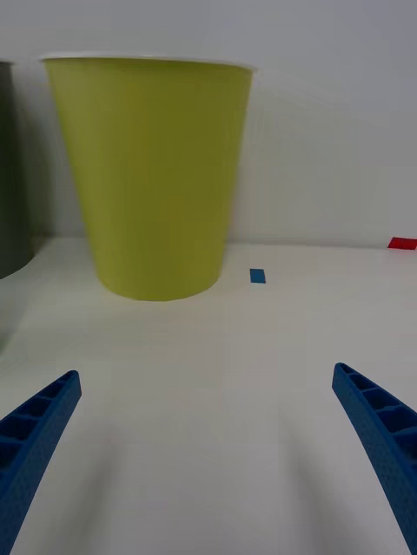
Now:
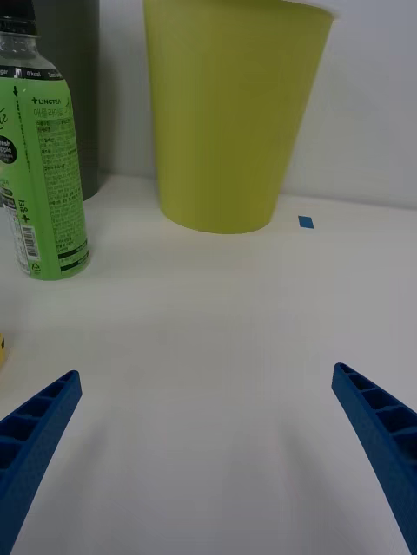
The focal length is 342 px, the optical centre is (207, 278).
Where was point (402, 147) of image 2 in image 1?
[351, 186]
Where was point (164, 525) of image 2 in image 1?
out of view
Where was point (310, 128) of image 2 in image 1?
[254, 174]
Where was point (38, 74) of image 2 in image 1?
out of view
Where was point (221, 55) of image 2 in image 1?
[130, 120]
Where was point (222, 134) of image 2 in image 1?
[146, 199]
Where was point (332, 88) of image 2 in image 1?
[270, 133]
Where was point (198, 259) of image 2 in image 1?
[133, 339]
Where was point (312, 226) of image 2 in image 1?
[264, 281]
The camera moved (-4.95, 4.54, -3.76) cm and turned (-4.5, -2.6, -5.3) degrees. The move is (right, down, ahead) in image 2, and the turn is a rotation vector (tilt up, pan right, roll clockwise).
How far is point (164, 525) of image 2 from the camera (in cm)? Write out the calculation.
Same point in image 1: out of view, so can't triangulate
Estimated depth ≈ 16.1 cm
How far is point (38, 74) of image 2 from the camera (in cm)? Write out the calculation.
Same point in image 1: out of view, so can't triangulate
Estimated depth ≈ 22.9 cm
